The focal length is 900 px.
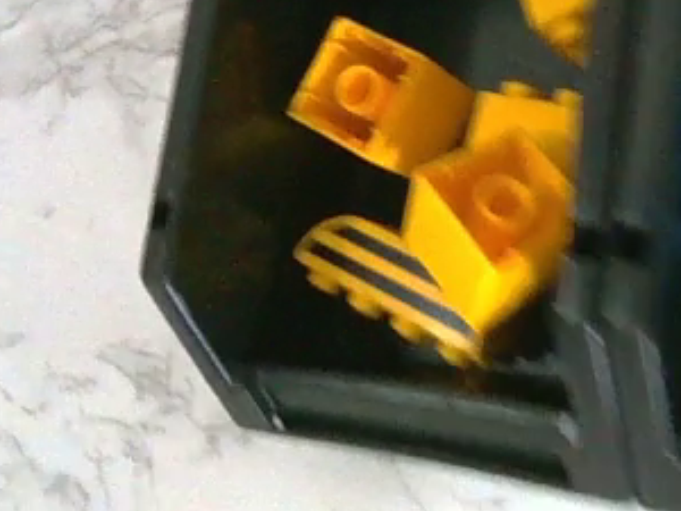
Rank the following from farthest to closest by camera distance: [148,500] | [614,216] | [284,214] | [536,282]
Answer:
[148,500] > [284,214] > [536,282] > [614,216]

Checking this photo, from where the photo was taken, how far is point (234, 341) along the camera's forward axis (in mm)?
249

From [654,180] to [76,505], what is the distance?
261 mm

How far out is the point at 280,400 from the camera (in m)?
0.26

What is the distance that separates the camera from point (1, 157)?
0.40 metres

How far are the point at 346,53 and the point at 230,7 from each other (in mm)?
35

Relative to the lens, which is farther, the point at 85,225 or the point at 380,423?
the point at 85,225

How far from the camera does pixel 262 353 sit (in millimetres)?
259

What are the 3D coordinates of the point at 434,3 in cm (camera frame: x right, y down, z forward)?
(3.1, -8.2, 28.7)

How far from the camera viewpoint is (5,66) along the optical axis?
408mm

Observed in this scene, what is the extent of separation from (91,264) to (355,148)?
0.16m

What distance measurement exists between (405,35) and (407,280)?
0.09 meters

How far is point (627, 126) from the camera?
16.9 centimetres

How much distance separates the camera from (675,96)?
16.5 centimetres

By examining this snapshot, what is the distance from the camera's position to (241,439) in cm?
30.8

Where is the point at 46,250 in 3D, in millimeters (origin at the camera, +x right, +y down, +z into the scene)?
(-116, -2, 375)

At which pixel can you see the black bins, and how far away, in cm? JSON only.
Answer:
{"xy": [639, 437], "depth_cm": 18.3}

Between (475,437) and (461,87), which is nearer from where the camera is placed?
(475,437)
